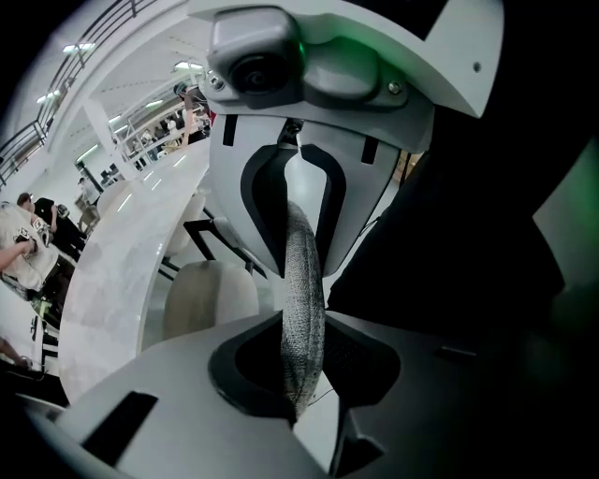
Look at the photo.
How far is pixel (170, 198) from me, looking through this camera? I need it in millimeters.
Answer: Close to 276 millimeters.
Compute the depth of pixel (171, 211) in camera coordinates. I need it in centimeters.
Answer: Depth: 24.6 centimeters.
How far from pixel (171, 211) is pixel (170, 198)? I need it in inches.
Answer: That's roughly 2.7 inches.
